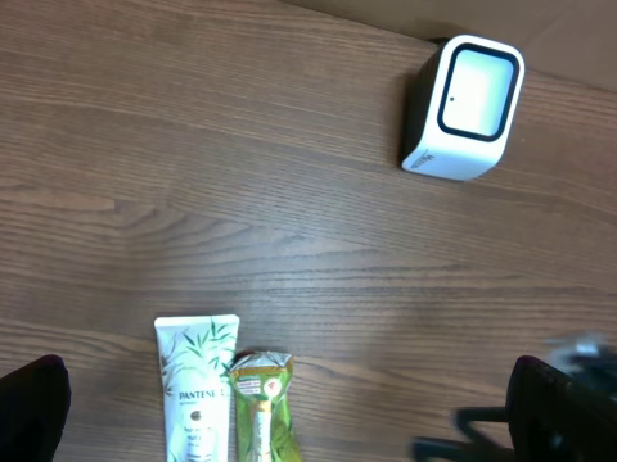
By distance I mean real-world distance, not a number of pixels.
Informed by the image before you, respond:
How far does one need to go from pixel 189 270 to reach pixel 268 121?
0.174m

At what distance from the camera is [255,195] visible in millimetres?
421

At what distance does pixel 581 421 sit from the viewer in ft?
0.234

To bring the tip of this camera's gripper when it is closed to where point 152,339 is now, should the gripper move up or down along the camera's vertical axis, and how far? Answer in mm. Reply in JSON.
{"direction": "down", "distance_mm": 66}

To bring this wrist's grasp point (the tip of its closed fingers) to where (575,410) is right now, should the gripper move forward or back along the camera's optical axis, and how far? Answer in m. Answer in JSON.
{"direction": "back", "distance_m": 0.023}

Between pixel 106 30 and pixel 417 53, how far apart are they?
34.2 cm

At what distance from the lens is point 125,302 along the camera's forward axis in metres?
0.375

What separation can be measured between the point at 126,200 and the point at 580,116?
548 millimetres

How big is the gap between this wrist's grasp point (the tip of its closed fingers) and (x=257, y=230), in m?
0.327

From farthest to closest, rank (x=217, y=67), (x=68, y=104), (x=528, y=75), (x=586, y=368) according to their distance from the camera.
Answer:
(x=528, y=75) → (x=217, y=67) → (x=68, y=104) → (x=586, y=368)

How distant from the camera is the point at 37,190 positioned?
37.0cm

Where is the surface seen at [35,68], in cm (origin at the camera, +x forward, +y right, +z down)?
(38.5, -26.4, -15.7)

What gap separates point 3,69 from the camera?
14.84 inches

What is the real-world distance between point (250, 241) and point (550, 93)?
16.53 inches

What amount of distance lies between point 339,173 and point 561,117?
0.991 ft

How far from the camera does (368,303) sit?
43.5 cm

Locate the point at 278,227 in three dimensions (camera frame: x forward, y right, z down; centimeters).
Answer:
(42.2, -3.1, -0.3)

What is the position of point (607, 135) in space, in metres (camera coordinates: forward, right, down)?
(0.547, 0.376, -0.121)

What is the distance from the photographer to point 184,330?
0.379m

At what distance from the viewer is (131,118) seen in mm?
401

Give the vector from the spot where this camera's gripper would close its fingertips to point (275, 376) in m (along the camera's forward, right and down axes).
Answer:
(0.272, -0.022, 0.095)

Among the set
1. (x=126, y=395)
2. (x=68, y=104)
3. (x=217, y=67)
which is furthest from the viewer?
(x=217, y=67)

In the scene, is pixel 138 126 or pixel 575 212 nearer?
pixel 138 126

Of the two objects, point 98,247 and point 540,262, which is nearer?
point 98,247

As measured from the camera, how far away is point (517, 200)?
499mm

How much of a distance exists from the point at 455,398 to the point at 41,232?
1.447 feet

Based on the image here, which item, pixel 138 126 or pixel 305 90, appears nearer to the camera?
pixel 138 126
